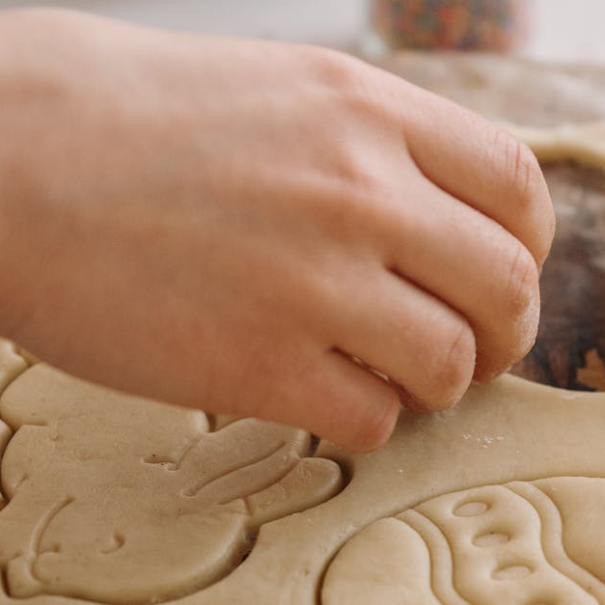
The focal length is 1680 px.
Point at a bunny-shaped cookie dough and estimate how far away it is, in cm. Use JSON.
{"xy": [137, 490], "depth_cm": 31.6}
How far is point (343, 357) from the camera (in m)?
0.297
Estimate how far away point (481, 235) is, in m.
0.301
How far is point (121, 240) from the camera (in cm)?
27.1
